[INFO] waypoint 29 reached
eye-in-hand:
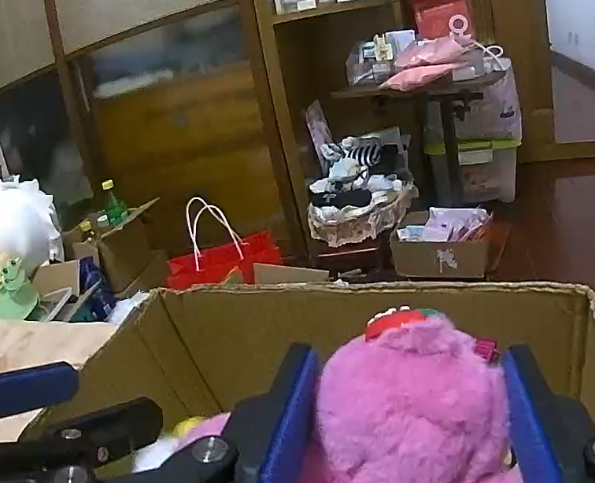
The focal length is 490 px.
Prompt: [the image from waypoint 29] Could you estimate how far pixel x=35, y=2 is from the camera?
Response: Roughly 4 ft from the viewpoint.

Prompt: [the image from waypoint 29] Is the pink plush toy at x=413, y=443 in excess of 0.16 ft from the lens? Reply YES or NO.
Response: YES

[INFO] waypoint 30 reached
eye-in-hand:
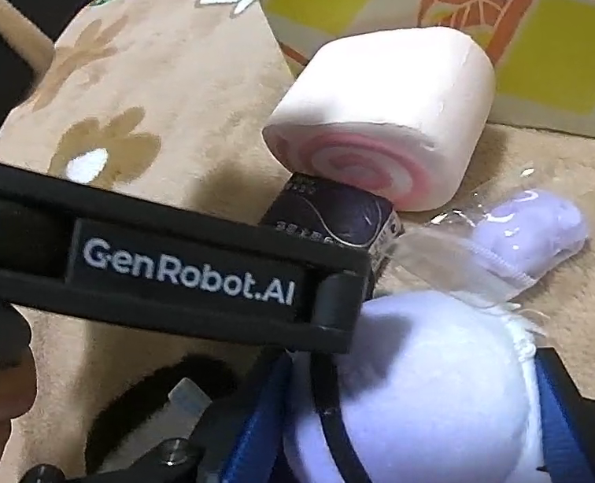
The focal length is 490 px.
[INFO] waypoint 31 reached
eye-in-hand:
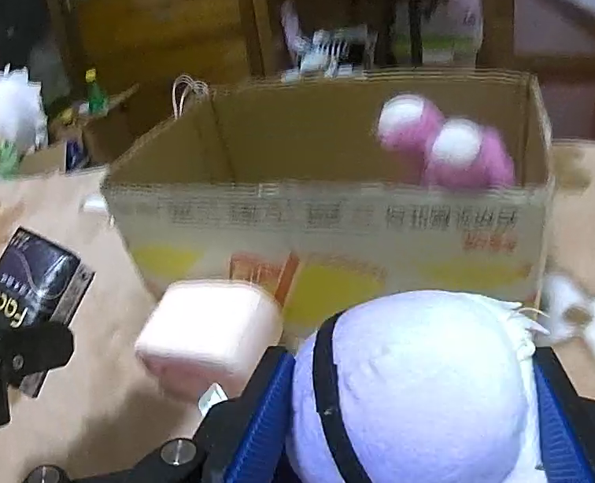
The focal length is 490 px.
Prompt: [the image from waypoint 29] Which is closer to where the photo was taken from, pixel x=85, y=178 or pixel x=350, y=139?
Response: Pixel x=350, y=139.

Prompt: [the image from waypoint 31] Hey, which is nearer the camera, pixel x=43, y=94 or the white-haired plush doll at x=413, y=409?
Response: Going with the white-haired plush doll at x=413, y=409.

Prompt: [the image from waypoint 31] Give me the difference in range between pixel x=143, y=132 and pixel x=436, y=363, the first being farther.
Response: by 4 ft

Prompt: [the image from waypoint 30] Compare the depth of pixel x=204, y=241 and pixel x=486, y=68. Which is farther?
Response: Pixel x=486, y=68 is deeper.

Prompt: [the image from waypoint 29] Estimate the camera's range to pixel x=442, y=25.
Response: Maybe 5 ft.

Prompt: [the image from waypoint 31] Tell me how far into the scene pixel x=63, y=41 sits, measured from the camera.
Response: Maybe 5 ft.

